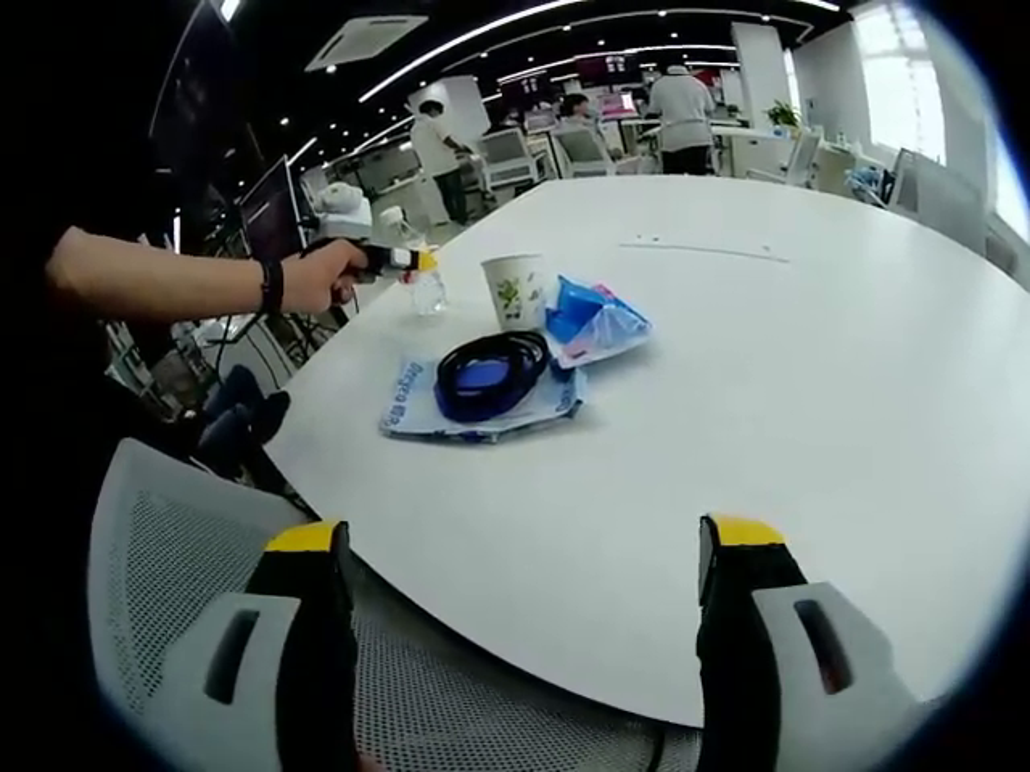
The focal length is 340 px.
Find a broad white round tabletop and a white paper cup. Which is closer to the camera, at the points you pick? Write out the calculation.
Broad white round tabletop: at (773, 370), depth: about 25.5 cm
White paper cup: at (515, 290), depth: about 34.2 cm
Compare the depths: 25.5 < 34.2
Closer: broad white round tabletop
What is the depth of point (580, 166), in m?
2.192
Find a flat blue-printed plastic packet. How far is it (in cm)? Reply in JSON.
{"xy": [422, 404], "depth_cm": 34.7}
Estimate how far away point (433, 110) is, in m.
2.482
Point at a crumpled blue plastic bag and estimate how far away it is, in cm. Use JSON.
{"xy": [599, 317], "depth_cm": 28.9}
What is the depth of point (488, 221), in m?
0.832
